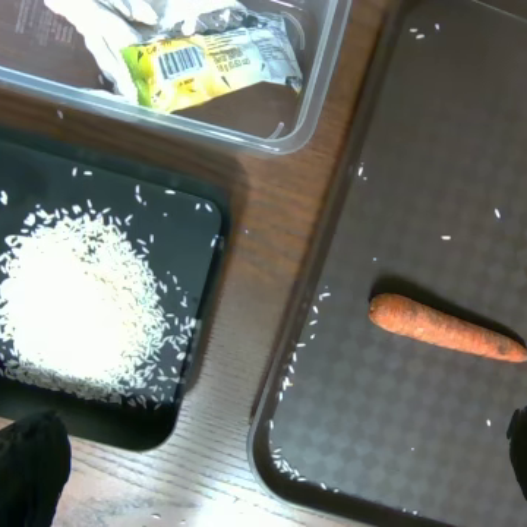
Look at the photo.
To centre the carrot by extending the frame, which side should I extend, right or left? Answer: right
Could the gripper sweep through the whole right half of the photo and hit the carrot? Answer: yes
